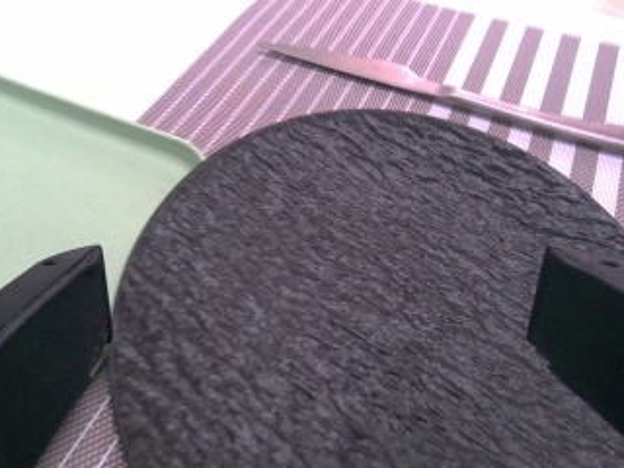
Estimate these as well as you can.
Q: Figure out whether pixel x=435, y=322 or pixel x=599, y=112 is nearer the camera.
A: Pixel x=435, y=322.
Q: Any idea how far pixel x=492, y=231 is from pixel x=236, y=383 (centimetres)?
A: Roughly 12.4 cm.
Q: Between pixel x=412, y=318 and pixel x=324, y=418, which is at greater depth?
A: Pixel x=412, y=318.
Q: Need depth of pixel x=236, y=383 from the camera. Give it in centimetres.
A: Roughly 14.8 cm.
